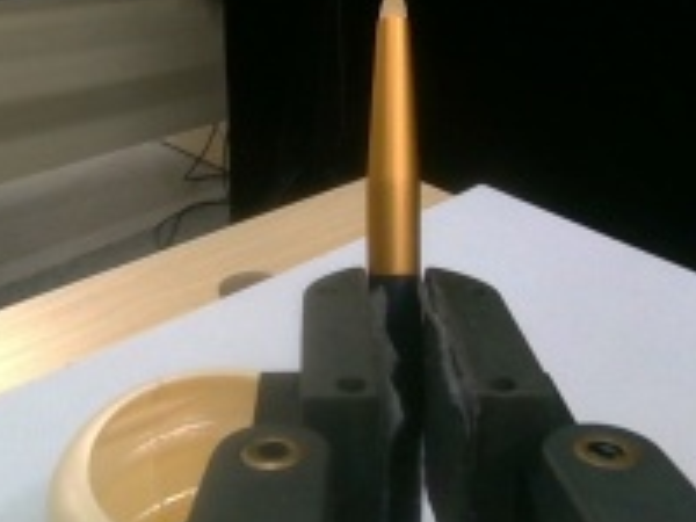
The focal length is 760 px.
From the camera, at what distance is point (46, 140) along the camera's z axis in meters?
1.61

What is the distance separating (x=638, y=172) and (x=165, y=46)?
3.759ft

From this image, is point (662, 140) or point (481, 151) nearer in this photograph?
point (662, 140)

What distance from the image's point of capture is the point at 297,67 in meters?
1.48

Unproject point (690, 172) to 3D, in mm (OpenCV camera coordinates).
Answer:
(472, -122, 1059)

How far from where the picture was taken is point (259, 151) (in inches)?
60.85

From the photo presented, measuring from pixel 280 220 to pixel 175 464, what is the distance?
373mm

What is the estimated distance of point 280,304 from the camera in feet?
1.57

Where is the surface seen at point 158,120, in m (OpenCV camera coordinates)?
(-0.466, -0.344, 1.847)

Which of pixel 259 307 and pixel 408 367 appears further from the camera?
pixel 259 307

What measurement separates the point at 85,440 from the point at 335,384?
0.570 ft

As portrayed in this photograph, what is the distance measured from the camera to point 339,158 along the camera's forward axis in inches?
63.09

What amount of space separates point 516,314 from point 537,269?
2.71 inches

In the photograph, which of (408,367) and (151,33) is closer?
(408,367)

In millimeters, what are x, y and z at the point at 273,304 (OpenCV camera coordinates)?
(-48, 28, 478)

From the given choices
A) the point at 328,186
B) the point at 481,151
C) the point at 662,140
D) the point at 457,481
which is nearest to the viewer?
the point at 457,481

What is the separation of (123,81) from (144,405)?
5.261 feet

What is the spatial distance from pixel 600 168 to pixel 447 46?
34.8 cm

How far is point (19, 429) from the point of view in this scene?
358mm

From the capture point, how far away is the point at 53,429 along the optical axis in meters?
0.36

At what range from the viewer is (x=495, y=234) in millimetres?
592

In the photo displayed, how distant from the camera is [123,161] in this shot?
6.697ft

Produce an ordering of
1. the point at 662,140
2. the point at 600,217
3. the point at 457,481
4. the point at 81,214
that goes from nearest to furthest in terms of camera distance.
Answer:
1. the point at 457,481
2. the point at 662,140
3. the point at 600,217
4. the point at 81,214
